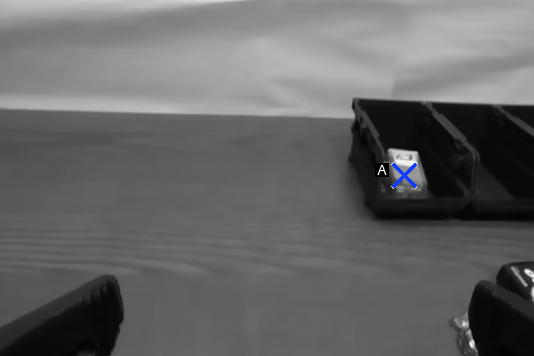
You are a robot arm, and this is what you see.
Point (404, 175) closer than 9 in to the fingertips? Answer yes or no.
no
